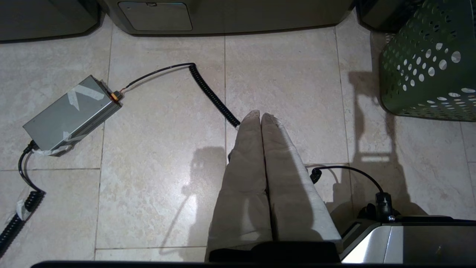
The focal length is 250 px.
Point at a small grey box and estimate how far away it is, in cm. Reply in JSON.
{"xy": [58, 127], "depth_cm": 61.2}
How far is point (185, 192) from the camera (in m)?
0.640
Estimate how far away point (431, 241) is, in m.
0.388
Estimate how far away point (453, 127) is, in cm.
67.5
